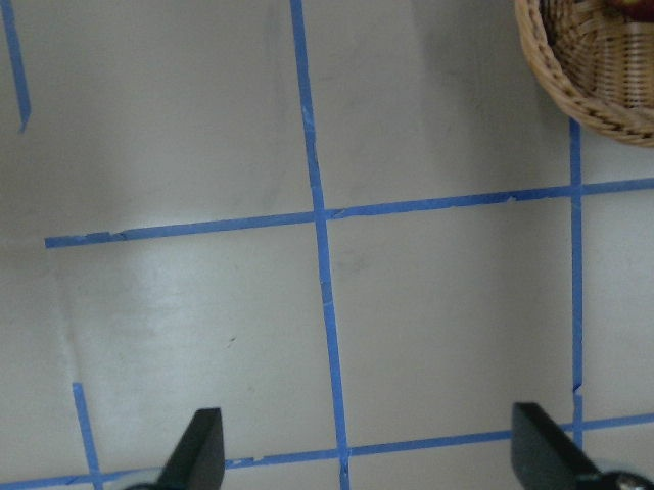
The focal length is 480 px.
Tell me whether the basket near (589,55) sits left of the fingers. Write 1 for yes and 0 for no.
0
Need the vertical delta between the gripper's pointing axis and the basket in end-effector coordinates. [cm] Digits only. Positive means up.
+19.2
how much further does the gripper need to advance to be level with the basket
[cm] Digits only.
26.8
